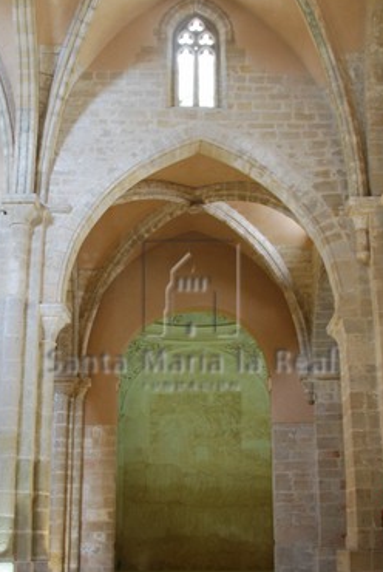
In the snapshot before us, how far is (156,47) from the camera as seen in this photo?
12.3m

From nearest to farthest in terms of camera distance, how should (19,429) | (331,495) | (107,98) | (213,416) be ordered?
1. (19,429)
2. (107,98)
3. (331,495)
4. (213,416)

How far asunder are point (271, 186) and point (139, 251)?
5874mm

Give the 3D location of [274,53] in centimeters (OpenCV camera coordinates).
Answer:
(135, -378, 1223)

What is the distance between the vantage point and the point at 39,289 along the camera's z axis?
10753 mm

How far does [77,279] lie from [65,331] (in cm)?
122

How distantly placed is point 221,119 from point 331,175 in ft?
6.39

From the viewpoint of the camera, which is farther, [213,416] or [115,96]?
[213,416]

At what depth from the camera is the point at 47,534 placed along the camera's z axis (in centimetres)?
992

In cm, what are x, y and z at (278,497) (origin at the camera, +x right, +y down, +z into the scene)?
(187, 452, 1563)

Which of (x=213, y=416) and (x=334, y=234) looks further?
(x=213, y=416)

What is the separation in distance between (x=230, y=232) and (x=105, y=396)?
184 inches

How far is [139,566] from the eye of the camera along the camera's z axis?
2042 centimetres

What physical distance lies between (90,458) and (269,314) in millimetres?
5196

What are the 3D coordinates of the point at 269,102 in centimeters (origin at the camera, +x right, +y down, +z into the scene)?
(125, -291, 1195)

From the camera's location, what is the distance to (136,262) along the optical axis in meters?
17.4

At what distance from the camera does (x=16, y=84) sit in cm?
1131

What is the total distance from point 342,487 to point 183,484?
7.33m

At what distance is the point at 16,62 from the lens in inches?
439

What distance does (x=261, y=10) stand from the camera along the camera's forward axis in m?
12.2

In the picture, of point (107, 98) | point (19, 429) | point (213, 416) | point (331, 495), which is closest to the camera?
point (19, 429)

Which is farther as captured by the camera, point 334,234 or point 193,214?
point 193,214

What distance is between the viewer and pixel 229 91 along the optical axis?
12.0m
